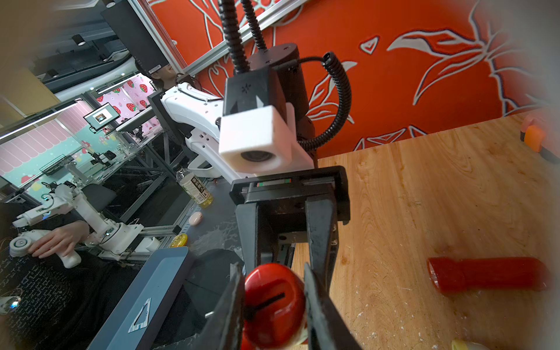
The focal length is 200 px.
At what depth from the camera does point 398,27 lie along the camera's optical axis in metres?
0.468

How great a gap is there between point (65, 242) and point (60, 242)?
0.013m

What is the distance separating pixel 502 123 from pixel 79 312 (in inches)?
52.35

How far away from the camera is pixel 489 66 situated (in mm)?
467

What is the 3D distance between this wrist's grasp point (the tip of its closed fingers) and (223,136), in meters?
0.073

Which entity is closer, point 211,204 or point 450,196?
point 450,196

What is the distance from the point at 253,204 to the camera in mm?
164

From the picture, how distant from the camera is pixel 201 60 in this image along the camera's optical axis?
0.622 meters

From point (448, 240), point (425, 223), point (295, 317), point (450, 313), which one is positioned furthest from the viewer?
point (425, 223)

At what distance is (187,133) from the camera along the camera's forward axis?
0.408 m

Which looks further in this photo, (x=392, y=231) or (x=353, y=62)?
(x=353, y=62)

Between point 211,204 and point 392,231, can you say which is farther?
point 211,204

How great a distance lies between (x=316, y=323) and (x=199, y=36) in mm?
724

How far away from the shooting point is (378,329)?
0.304 meters

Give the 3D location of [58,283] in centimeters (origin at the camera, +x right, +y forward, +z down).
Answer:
(-74.5, 67.5, 36.4)

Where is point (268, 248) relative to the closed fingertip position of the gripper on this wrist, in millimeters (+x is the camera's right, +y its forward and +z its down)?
(-5, 69, 10)

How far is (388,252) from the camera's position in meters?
0.375

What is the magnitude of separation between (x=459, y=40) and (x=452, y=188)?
0.324 meters

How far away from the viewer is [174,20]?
58.7cm

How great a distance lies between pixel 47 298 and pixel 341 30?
118.1 centimetres

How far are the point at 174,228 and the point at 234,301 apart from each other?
0.807 m

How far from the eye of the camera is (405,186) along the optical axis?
45.9 centimetres

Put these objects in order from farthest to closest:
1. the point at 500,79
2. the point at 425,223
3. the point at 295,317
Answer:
the point at 500,79, the point at 425,223, the point at 295,317

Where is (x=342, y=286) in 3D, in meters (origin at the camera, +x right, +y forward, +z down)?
(0.129, 0.367, 0.203)

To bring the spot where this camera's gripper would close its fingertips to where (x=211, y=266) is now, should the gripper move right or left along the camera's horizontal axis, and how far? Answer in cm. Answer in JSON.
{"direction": "left", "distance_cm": 18.1}

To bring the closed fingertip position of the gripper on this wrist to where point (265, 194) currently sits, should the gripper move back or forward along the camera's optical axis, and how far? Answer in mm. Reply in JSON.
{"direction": "forward", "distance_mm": 72}

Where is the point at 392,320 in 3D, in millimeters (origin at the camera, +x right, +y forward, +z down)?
(185, 304, 217)
